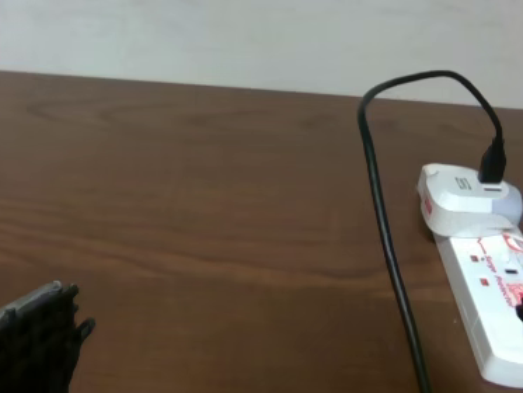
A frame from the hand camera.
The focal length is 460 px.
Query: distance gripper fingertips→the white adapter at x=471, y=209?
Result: 10.6 inches
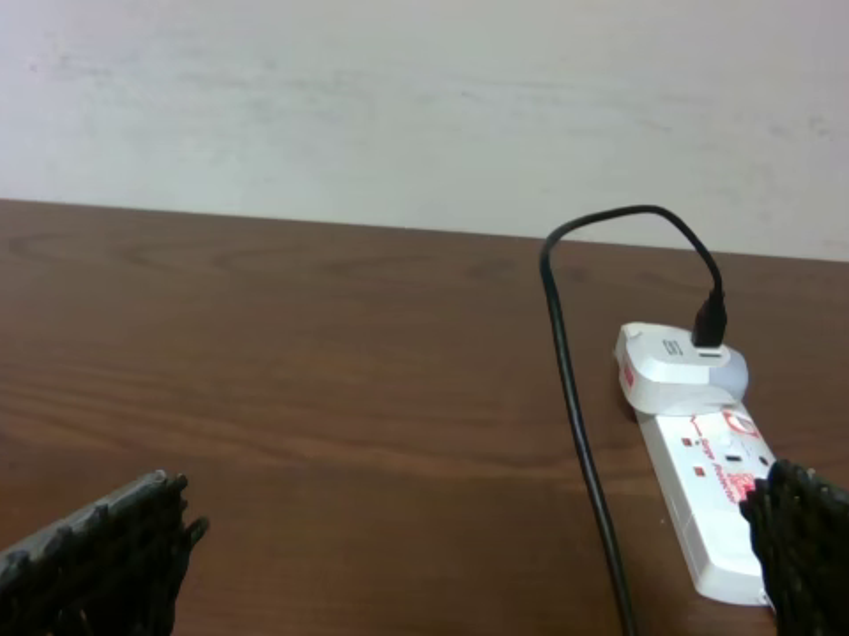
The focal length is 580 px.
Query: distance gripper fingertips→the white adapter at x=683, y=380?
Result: 10.6 inches
